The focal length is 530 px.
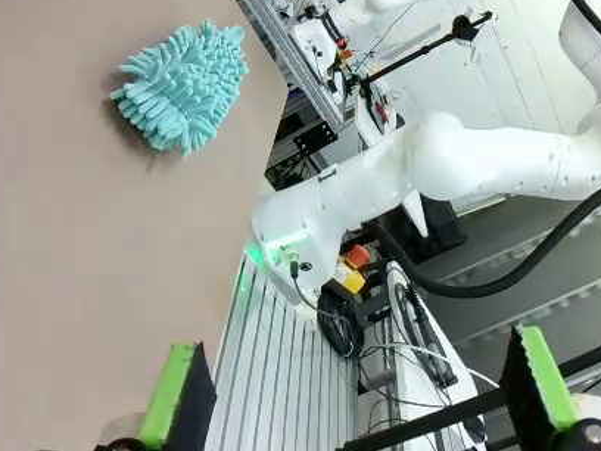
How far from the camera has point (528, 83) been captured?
3143mm

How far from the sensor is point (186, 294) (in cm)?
45.2

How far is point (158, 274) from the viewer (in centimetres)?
42.8

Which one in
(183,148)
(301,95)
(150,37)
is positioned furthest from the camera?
(301,95)

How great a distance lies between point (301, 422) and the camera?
2.581 feet

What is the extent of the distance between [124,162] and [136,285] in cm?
11.4

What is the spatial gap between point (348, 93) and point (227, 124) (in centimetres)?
166.4

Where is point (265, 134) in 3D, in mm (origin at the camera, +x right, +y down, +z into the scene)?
(-52, -132, 774)

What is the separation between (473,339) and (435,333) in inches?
89.42

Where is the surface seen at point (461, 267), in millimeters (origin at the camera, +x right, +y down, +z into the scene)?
(1080, 287, 3478)

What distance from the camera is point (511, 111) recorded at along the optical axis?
3.288 meters

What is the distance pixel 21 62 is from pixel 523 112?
11.235ft

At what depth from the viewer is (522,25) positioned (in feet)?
9.551

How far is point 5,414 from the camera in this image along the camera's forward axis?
9.80 inches

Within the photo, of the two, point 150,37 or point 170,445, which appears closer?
point 170,445

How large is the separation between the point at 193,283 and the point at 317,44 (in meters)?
1.672

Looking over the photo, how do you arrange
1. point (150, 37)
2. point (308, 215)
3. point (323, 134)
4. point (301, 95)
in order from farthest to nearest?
point (323, 134), point (301, 95), point (308, 215), point (150, 37)

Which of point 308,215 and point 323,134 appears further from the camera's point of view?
point 323,134

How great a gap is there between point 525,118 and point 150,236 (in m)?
3.370

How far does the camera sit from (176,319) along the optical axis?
42.3 cm

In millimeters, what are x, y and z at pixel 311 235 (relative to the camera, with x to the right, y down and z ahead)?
(18, 16, 908)

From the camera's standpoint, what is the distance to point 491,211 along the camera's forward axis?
369.1 cm

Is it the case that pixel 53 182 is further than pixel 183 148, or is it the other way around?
pixel 183 148
